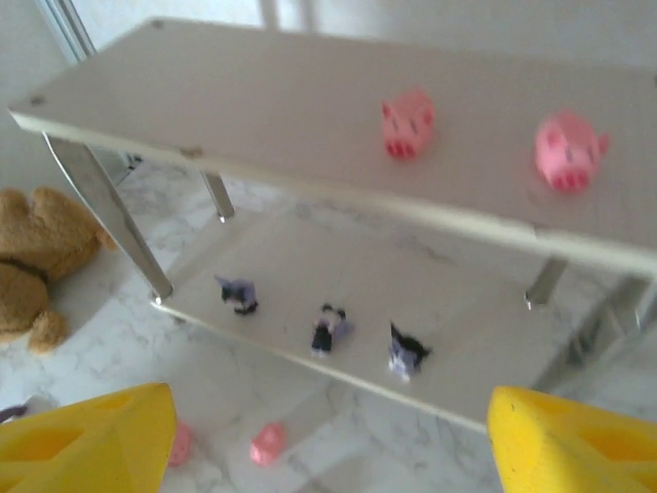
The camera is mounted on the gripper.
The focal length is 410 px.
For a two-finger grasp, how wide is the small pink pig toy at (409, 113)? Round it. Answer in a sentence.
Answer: Edge to edge, the small pink pig toy at (409, 113) spans 3 cm.
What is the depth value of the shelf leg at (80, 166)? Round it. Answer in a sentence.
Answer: The shelf leg at (80, 166) appears at a camera distance of 38 cm.
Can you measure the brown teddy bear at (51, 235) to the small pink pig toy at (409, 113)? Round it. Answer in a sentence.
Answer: The distance separating the brown teddy bear at (51, 235) and the small pink pig toy at (409, 113) is roughly 58 cm.
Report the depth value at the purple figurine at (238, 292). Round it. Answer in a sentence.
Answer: Judging by eye, the purple figurine at (238, 292) is 48 cm from the camera.
